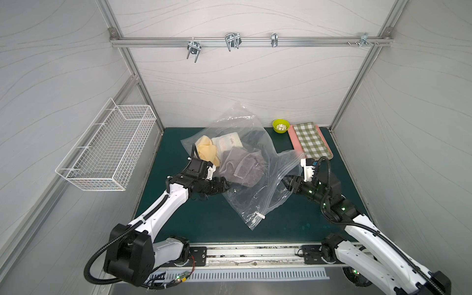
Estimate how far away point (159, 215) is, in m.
0.468
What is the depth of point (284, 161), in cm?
78.5
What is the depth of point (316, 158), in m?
1.068
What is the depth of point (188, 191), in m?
0.579
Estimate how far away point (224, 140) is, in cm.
111.3
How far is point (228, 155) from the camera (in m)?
0.977
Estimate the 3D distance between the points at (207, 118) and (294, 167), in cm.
68.0
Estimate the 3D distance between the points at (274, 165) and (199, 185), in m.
0.323
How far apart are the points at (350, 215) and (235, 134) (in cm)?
75.9
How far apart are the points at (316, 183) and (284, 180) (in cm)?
15.7
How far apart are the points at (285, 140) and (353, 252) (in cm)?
71.2
